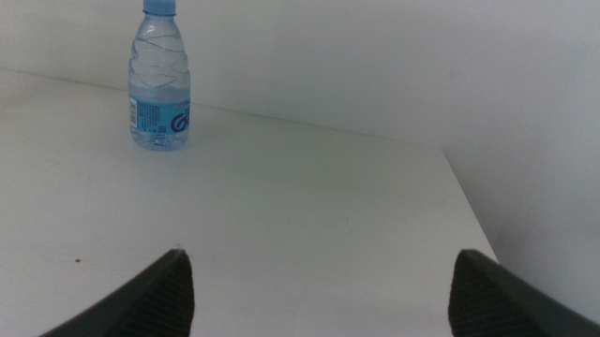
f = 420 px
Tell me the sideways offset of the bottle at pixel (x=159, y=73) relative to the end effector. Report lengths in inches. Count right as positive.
-6.2
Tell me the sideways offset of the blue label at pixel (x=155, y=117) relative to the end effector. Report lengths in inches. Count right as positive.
-6.7
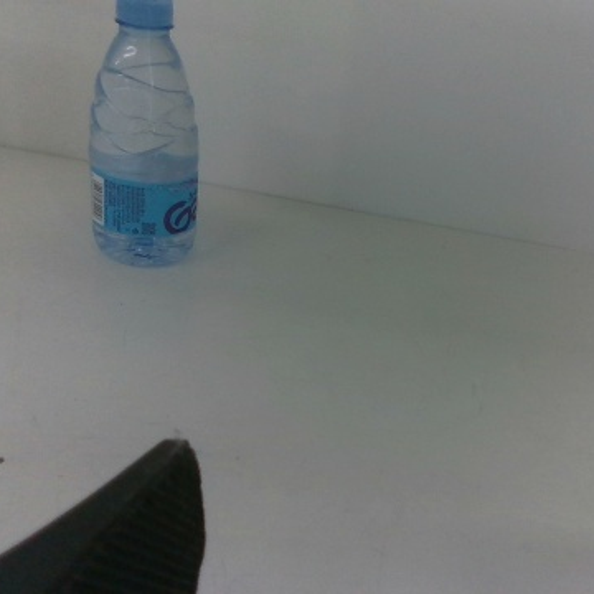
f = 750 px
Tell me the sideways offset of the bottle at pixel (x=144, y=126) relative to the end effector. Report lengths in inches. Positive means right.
-6.2
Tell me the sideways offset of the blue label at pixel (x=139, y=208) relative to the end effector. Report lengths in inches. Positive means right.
-6.7
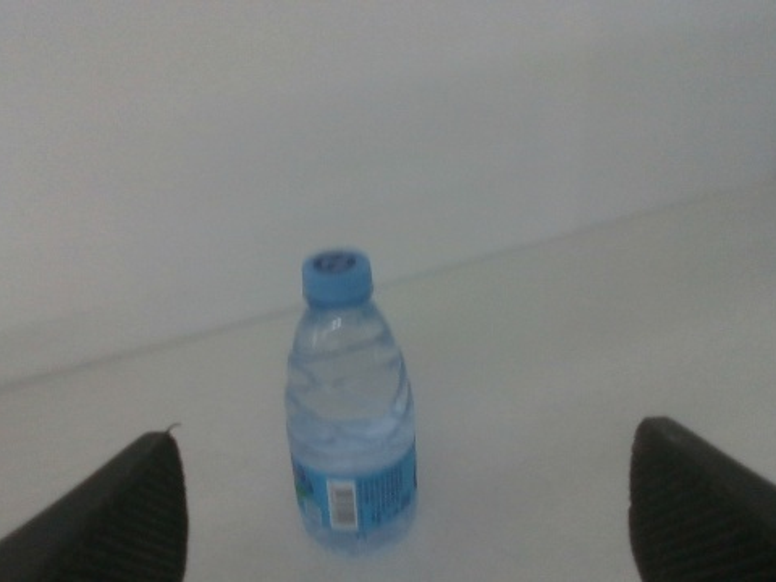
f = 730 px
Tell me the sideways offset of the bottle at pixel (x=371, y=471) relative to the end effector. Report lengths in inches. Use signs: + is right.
-0.4
